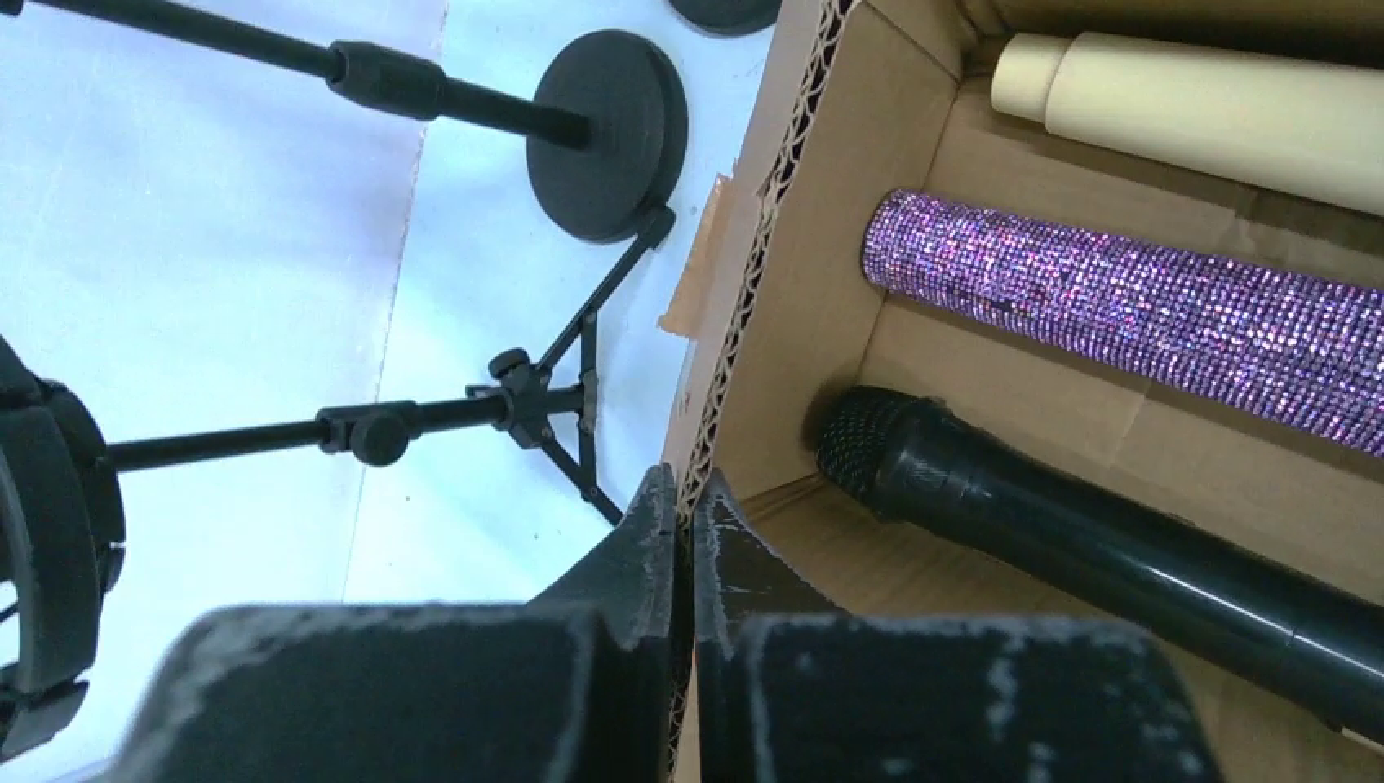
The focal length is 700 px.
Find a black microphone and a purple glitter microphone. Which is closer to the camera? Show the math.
Black microphone: pixel (934, 473), depth ≈ 22.4 cm
Purple glitter microphone: pixel (1260, 338), depth ≈ 17.3 cm
Depths: 17.3 < 22.4
Closer to the camera: purple glitter microphone
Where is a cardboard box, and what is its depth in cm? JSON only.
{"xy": [1030, 390], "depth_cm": 24.2}
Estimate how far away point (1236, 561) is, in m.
0.19
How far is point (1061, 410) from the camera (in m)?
0.24
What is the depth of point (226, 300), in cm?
46.7
